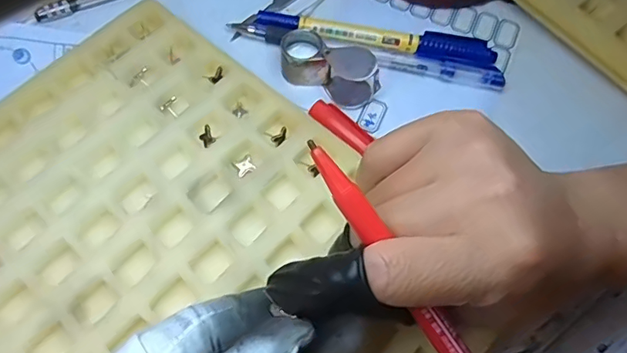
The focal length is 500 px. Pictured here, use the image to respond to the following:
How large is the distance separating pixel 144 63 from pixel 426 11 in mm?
180

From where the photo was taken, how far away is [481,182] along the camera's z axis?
0.165m

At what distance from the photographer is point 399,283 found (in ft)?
0.495

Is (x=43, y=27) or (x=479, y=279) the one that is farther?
(x=43, y=27)

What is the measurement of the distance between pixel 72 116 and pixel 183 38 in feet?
0.248

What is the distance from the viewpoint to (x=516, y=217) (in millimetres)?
157

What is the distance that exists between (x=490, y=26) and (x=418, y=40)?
0.195 feet

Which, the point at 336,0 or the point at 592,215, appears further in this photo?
the point at 336,0

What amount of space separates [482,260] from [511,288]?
12 mm

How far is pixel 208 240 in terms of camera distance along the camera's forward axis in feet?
0.766

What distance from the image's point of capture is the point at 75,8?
302 millimetres

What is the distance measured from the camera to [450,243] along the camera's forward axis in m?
0.156

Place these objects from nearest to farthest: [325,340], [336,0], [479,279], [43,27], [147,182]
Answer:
[479,279]
[325,340]
[147,182]
[43,27]
[336,0]

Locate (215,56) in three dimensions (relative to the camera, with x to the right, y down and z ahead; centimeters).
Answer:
(-5.6, -6.7, 28.2)

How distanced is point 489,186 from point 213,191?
0.445 feet

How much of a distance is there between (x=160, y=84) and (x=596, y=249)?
0.216 m

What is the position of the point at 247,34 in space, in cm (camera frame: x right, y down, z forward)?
(-4.1, -8.6, 30.8)

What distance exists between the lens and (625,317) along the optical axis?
258 millimetres

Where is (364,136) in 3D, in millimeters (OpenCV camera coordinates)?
(27, -22, 281)

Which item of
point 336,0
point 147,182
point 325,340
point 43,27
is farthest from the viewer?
point 336,0

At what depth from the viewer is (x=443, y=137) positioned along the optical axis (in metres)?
0.182

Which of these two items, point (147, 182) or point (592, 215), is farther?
point (147, 182)

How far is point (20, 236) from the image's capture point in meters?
0.221
